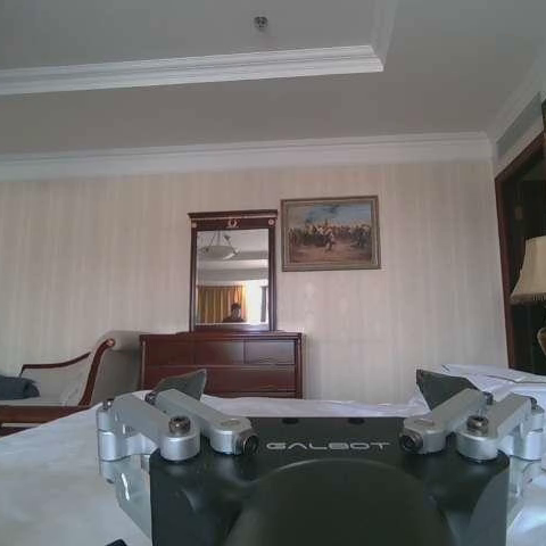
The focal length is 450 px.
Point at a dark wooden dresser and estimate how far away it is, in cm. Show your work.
Location: (246, 363)
Edge pixels: (142, 361), (301, 364)
Size in the image = sqrt((301 - 142)^2 + (364 - 361)^2) = 159 px
Actual size: about 109.3 cm
Distance = focal length * actual size / size in the image = 450 * 109.3 / 159 = 309.3 cm
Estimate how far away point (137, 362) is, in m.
3.189
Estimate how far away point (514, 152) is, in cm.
310.8
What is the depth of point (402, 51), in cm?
253.4
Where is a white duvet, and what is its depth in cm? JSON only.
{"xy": [29, 488], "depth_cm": 59.4}
